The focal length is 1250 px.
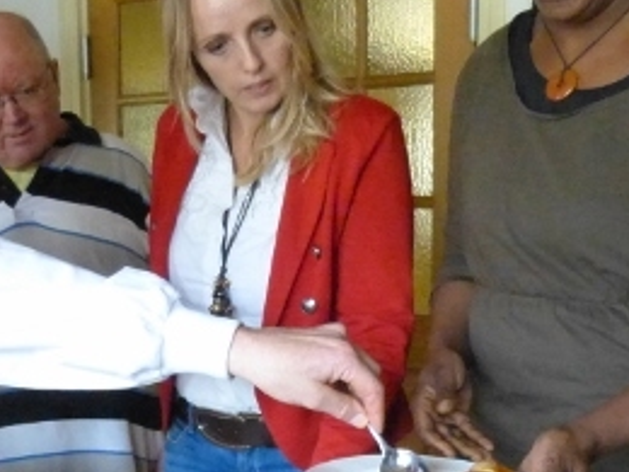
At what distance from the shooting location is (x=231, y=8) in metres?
1.77

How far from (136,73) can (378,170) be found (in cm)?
251

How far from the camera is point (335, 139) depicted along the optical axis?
176 centimetres

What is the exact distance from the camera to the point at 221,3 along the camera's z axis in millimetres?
1775

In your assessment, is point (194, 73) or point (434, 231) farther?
point (434, 231)

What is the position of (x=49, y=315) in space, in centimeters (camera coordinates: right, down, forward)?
(-29, 9, 135)

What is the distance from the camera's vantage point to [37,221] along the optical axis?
2.20 metres

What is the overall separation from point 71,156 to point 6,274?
97 centimetres

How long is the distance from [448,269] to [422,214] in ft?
5.84

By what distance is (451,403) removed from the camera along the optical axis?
163cm

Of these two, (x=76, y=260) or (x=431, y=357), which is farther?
(x=76, y=260)

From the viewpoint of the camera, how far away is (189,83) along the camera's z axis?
1.89 m

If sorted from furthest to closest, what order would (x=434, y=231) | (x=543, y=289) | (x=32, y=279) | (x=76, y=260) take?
(x=434, y=231) → (x=76, y=260) → (x=543, y=289) → (x=32, y=279)

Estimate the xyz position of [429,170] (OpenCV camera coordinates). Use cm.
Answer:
(31, -17, 352)

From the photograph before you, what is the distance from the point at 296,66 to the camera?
1793 mm

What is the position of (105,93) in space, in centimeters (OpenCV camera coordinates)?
(-70, -48, 420)

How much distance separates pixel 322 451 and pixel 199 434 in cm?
26

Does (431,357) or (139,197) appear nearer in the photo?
(431,357)

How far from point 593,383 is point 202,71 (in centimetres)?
74

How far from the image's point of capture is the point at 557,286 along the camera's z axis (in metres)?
1.61

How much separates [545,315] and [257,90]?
1.68 feet

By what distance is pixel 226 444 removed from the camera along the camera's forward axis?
70.1 inches

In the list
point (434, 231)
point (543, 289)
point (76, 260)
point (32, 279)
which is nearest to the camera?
point (32, 279)
